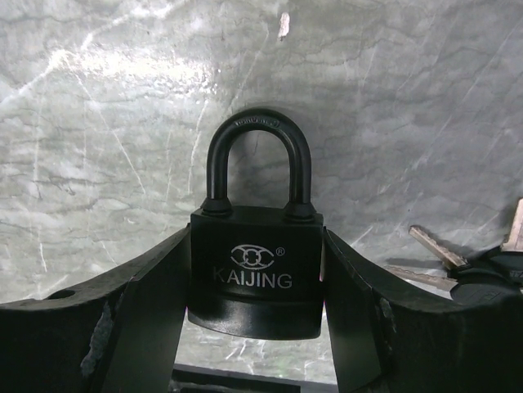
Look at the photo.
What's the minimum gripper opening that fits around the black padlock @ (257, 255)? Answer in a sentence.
The black padlock @ (257, 255) is roughly 5.2 centimeters across.

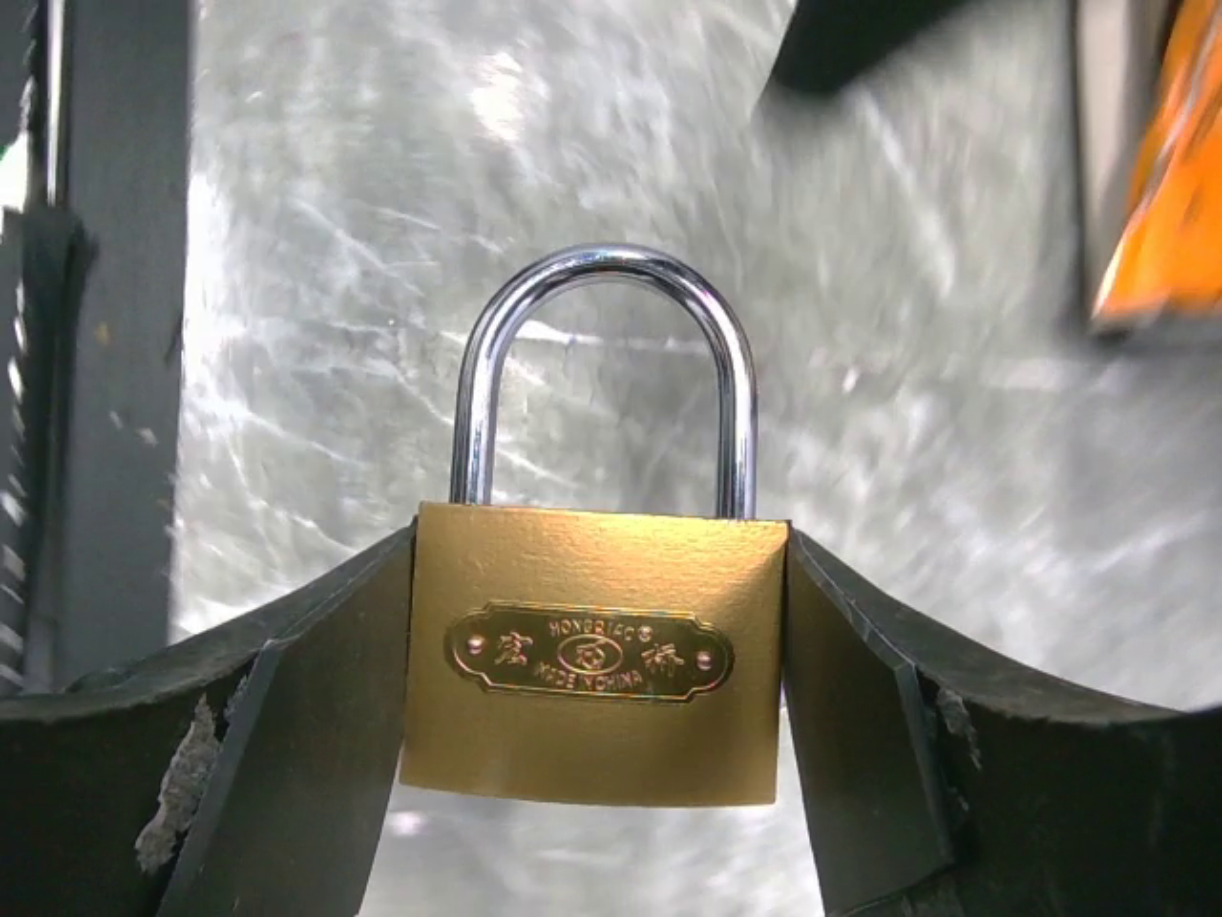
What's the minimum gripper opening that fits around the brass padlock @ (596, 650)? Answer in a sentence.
The brass padlock @ (596, 650) is roughly 6.5 centimeters across.

